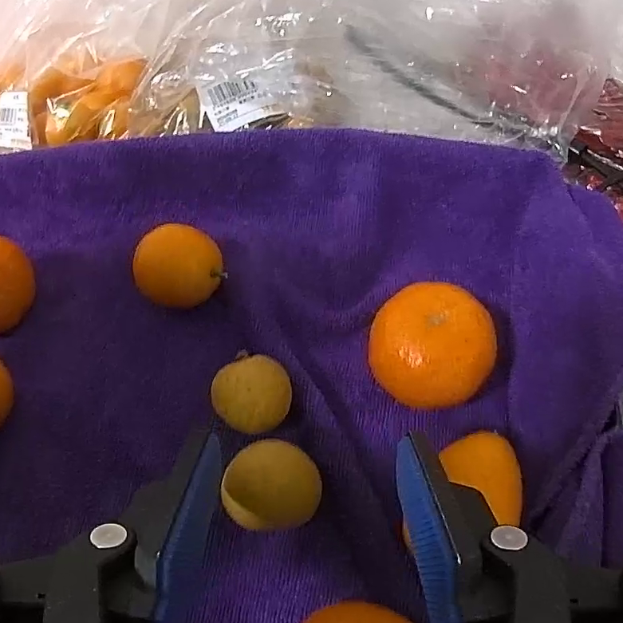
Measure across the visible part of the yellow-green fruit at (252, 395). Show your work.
Physical size ~ 2.4 cm
Edges: (217, 413), (288, 377)
Apparent size = sqrt((288 - 217)**2 + (413 - 377)**2) = 80 px
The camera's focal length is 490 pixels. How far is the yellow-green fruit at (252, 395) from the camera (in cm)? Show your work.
Distance from the camera = focal length * physical size / apparent size = 490 * 2.4 / 80 = 14.7 cm
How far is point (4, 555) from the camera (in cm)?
13.2
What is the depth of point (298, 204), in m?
0.195
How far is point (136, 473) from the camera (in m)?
0.149
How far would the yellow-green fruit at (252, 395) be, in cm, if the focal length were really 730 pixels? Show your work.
Distance from the camera = focal length * physical size / apparent size = 730 * 2.4 / 80 = 21.9 cm
